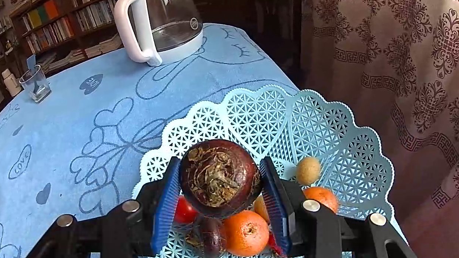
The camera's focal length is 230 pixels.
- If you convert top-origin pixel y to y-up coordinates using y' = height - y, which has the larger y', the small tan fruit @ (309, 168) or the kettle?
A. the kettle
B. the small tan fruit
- A
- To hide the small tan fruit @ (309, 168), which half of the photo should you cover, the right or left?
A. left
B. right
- B
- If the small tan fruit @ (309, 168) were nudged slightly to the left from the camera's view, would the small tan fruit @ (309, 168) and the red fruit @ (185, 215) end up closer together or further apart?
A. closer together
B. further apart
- A
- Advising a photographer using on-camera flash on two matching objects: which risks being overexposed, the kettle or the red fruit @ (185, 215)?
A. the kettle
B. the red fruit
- B
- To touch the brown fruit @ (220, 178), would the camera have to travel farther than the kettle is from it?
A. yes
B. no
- B
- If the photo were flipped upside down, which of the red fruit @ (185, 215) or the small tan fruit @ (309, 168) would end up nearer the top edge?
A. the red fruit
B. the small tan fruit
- A
